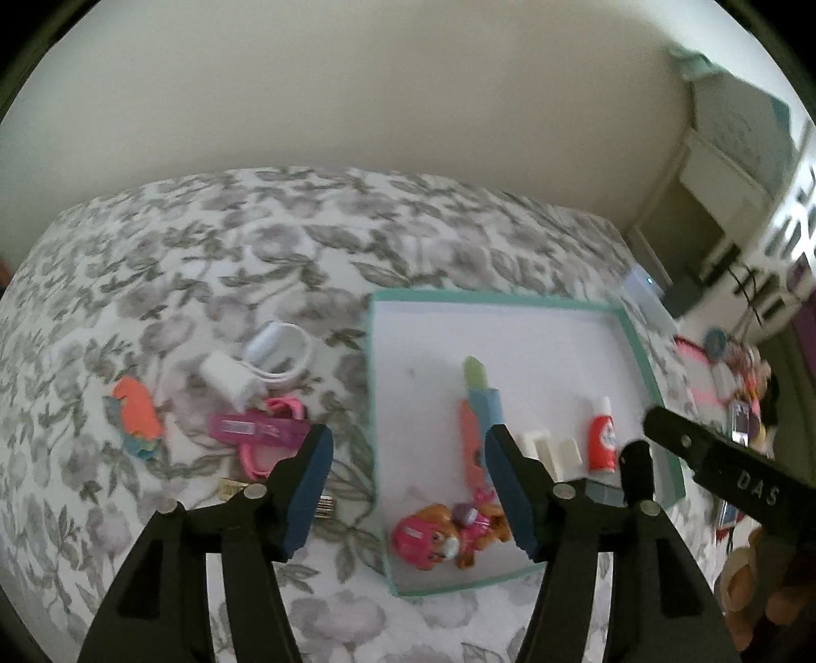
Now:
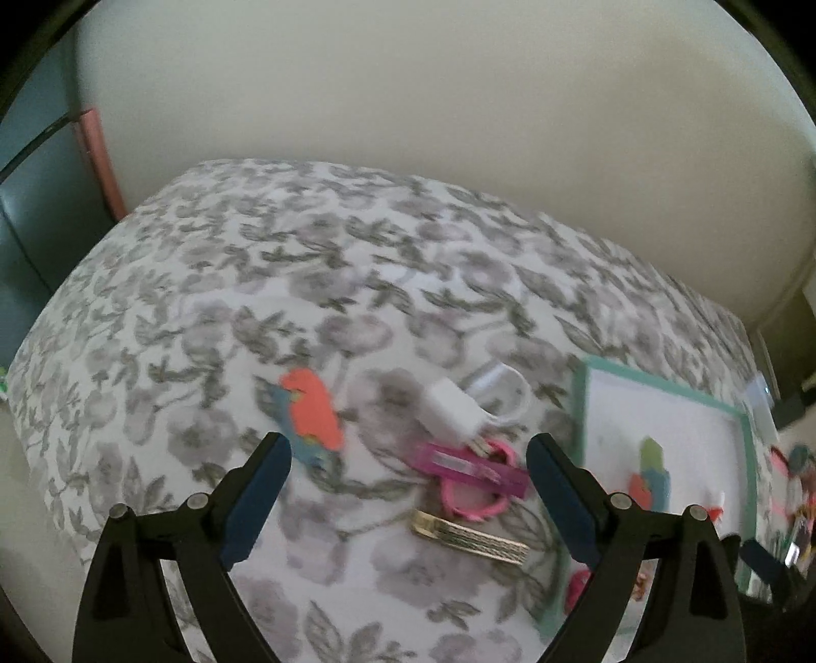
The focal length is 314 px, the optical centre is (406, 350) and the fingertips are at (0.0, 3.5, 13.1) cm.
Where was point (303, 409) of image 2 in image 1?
[128, 412]
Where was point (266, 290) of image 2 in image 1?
[102, 319]
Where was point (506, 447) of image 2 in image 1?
[294, 401]
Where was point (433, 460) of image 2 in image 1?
[223, 429]
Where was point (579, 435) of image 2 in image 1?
[369, 372]
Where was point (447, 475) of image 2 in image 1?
[241, 440]
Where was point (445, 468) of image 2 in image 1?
[236, 433]
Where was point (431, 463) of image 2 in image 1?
[224, 432]
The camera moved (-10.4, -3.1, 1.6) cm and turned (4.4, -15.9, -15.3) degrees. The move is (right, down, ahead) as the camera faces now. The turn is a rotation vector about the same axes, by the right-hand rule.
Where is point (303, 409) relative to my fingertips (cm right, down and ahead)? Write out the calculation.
In image 1: (128, 412)
Lens distortion: too large to triangulate
Estimated depth ≈ 21.6 cm
Right of the camera ≈ -7.5 cm
Down from the camera ≈ 4.3 cm
From the fingertips = (right, down, depth) − fingertips = (-7.5, 4.3, 21.6) − (0.0, 3.5, 13.1) = (-7.5, 0.8, 8.5) cm
Between the fingers? no
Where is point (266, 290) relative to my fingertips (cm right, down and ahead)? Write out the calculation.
In image 1: (102, 319)
Lens distortion: too large to triangulate
Estimated depth ≈ 29.6 cm
Right of the camera ≈ -14.4 cm
Down from the camera ≈ -6.1 cm
From the fingertips = (right, down, depth) − fingertips = (-14.4, -6.1, 29.6) − (0.0, 3.5, 13.1) = (-14.4, -9.6, 16.5) cm
Between the fingers? no
